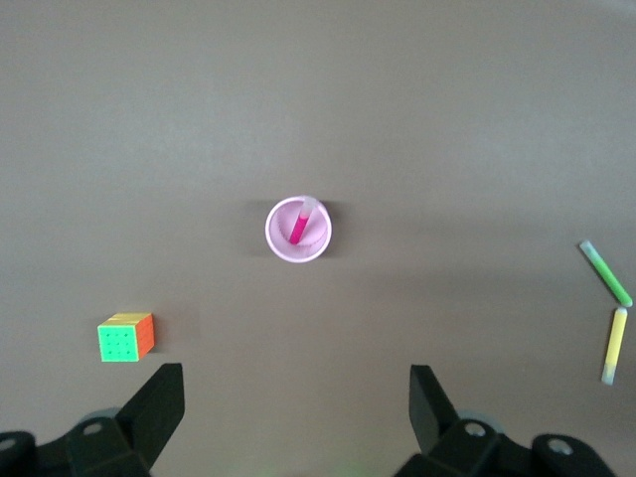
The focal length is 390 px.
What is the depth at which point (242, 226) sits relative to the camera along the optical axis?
62.3 cm

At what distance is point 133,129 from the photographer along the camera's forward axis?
0.600 meters

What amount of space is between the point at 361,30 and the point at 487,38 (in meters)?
0.187

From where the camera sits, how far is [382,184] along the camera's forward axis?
60.7cm

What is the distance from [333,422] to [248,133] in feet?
1.688

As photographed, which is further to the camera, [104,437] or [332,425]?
[332,425]

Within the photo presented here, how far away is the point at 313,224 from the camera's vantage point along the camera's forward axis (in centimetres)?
61.2

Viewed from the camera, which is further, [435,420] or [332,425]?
[332,425]

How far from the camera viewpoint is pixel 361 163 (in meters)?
0.602

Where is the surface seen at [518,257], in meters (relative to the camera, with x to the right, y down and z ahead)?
(0.321, 0.025, 0.623)

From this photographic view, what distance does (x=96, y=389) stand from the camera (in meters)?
0.679

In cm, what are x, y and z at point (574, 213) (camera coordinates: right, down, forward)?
(40.5, -4.7, 60.8)

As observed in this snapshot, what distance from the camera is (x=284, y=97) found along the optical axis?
58.7cm

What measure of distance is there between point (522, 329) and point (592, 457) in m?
0.623

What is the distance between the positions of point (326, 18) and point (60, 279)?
0.602 m

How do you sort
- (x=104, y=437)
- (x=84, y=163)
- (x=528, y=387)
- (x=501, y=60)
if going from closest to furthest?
(x=104, y=437) → (x=501, y=60) → (x=84, y=163) → (x=528, y=387)

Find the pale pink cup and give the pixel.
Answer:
(297, 230)

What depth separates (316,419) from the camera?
2.236 feet
